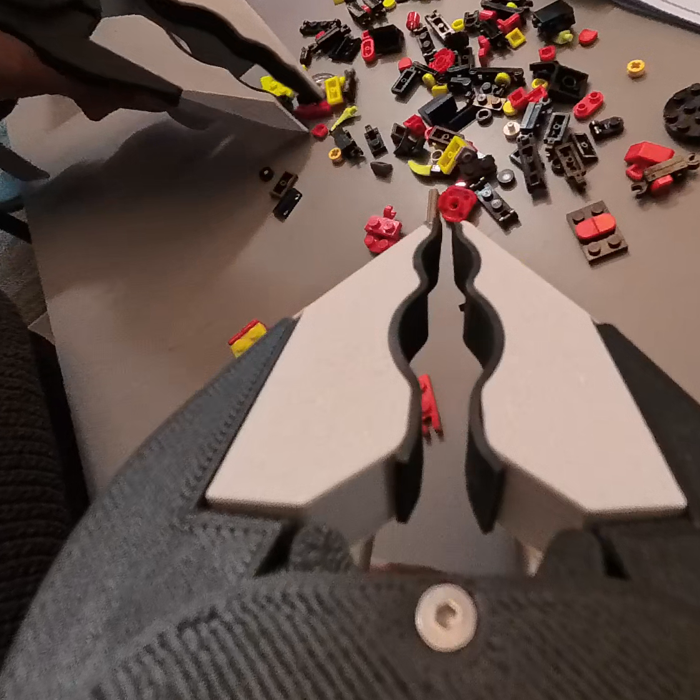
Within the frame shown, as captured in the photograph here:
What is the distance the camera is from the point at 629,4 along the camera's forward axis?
20.7cm

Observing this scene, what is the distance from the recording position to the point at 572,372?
80 millimetres

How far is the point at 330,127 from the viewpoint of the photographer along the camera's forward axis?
273 mm

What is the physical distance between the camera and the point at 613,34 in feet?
0.682

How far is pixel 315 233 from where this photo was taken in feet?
0.826

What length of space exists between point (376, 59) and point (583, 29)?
11.9 centimetres

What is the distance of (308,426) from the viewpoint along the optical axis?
0.079 metres

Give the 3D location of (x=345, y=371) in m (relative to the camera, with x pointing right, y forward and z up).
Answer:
(0.000, 0.087, -0.003)

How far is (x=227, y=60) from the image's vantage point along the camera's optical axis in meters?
0.274

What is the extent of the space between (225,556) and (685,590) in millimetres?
52

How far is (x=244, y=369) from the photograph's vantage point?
91 mm

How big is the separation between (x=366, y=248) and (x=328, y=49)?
0.155m

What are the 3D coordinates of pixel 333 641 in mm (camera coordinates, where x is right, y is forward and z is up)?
(-1, 55, -27)

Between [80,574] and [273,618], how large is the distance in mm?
25

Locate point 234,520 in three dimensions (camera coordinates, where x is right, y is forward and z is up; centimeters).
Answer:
(-1.3, 7.1, -2.0)

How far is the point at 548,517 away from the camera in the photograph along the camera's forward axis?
0.068m
